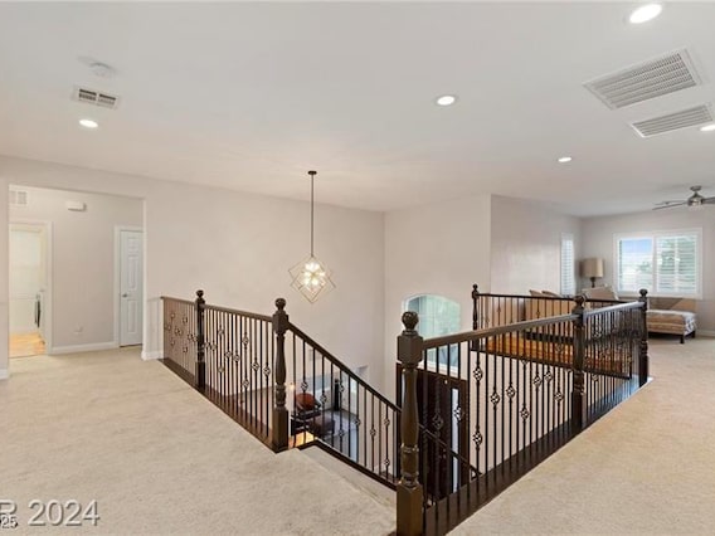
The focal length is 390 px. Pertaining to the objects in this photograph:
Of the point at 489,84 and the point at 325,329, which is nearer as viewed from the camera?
the point at 489,84

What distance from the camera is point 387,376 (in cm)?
845

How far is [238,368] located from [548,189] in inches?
216

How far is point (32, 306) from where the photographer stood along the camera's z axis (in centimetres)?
804

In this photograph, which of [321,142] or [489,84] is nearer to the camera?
[489,84]

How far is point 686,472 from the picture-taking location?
105 inches

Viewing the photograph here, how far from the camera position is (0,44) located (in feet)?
7.60

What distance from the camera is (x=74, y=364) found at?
5340 mm

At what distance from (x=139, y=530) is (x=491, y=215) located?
6320 millimetres

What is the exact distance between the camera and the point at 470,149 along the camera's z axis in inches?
172

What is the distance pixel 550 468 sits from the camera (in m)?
2.71

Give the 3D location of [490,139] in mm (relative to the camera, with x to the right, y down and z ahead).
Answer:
(1371, -1336, 4048)

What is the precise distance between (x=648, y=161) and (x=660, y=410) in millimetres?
3006

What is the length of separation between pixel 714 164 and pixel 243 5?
238 inches

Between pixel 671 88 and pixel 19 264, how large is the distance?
1064cm

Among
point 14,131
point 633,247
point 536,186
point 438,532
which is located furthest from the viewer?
point 633,247

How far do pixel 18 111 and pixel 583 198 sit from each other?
26.4ft

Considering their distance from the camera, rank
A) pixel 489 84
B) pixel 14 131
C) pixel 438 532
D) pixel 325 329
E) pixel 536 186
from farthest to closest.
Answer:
1. pixel 325 329
2. pixel 536 186
3. pixel 14 131
4. pixel 489 84
5. pixel 438 532

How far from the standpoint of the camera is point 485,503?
229cm

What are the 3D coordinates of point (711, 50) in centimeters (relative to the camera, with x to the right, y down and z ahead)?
(222, -136, 248)

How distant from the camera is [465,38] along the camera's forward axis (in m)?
2.31

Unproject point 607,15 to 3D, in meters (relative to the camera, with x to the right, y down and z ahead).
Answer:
(1.35, -1.37, 2.13)
